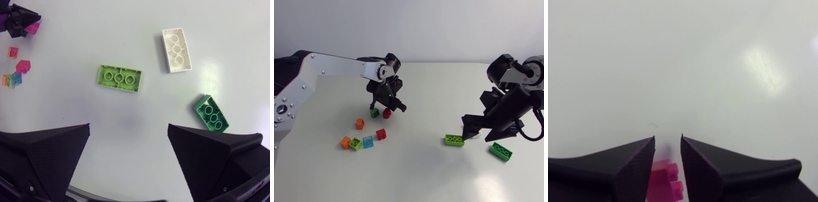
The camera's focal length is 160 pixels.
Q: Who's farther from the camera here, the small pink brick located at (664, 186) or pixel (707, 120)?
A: pixel (707, 120)
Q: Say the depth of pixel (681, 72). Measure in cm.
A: around 13.7 centimeters
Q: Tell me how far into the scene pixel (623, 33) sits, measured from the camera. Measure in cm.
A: around 14.4 centimeters
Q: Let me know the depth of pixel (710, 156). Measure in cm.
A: around 6.7 centimeters
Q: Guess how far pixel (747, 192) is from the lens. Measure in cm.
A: around 4.1 centimeters
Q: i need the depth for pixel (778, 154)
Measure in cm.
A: around 12.5 centimeters
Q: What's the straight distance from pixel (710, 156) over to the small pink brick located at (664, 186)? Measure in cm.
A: around 4.7 centimeters
